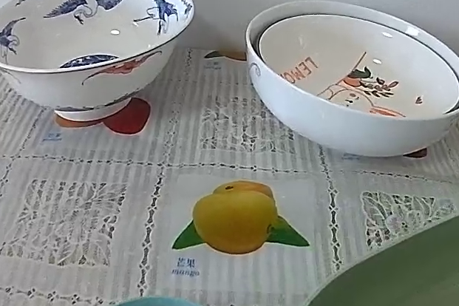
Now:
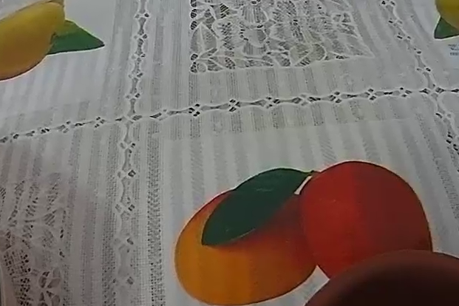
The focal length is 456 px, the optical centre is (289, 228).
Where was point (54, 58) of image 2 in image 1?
[271, 246]
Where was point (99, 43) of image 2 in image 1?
[305, 242]
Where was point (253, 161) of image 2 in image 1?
out of view
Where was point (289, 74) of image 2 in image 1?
hidden
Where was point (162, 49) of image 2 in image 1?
[353, 260]
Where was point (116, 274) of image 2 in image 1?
out of view
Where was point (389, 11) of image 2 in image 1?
out of view
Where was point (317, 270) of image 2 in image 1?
out of view
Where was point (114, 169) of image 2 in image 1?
out of view
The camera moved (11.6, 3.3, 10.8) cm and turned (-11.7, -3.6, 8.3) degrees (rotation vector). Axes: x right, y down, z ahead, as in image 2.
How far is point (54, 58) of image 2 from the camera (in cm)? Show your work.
Same point in image 1: (271, 246)
Lens distortion: too large to triangulate
Depth ≈ 18.5 cm
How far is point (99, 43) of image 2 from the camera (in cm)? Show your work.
Same point in image 1: (305, 242)
Lens distortion: too large to triangulate
Depth ≈ 18.9 cm
